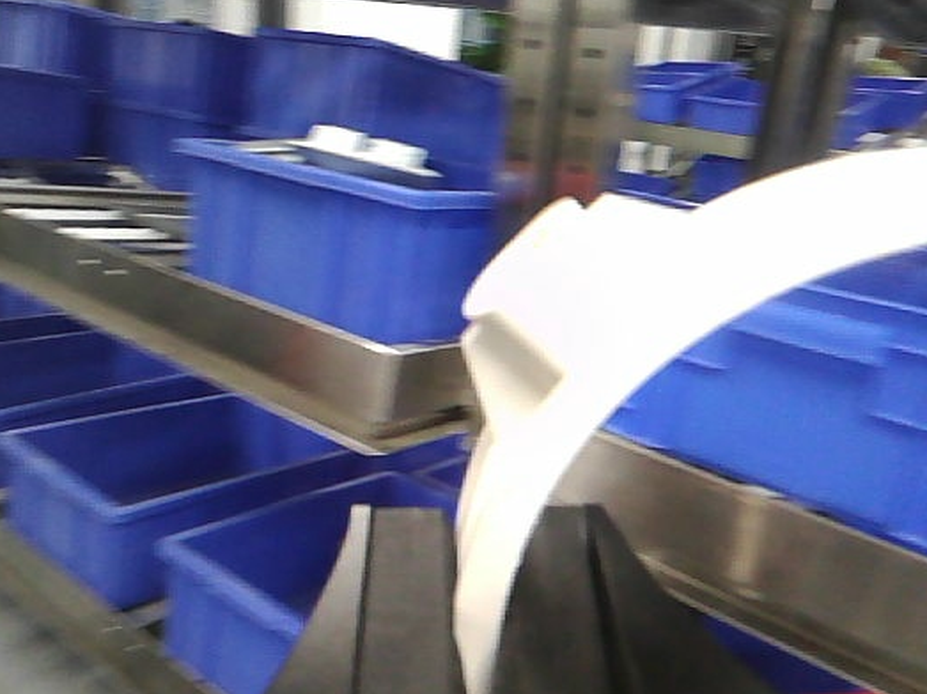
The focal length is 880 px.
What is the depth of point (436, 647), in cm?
8.7
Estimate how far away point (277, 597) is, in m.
1.359
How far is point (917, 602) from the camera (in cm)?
58.7
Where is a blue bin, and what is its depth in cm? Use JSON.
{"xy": [247, 581], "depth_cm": 134.7}
